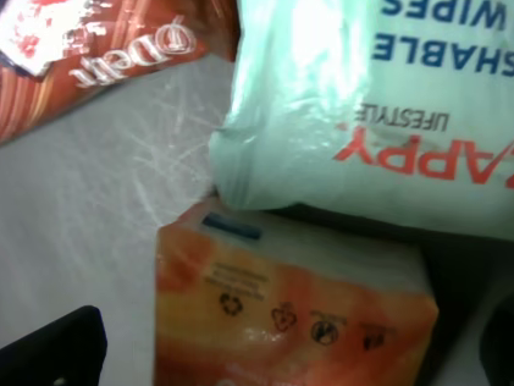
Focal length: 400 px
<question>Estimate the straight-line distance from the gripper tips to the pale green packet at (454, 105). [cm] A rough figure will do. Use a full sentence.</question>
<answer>Measured at the fingertips, my distance to the pale green packet at (454, 105) is 6 cm.</answer>
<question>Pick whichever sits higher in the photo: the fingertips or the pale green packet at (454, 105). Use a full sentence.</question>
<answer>In the photo, the pale green packet at (454, 105) appears higher than the fingertips.</answer>
